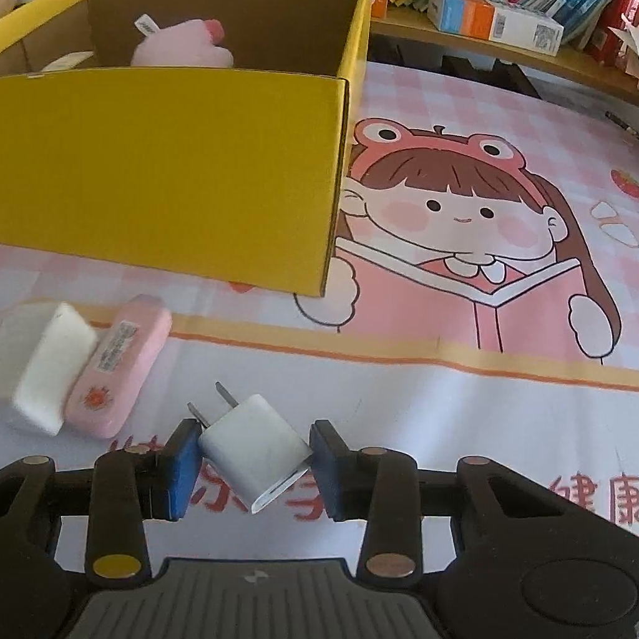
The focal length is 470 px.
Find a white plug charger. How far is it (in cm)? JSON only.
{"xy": [255, 443], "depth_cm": 13.6}
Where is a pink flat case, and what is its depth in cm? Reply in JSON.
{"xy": [119, 372], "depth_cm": 19.1}
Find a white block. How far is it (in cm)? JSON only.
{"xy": [34, 369], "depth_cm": 17.2}
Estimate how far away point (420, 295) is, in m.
0.234
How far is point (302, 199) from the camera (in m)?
0.184
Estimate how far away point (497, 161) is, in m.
0.307
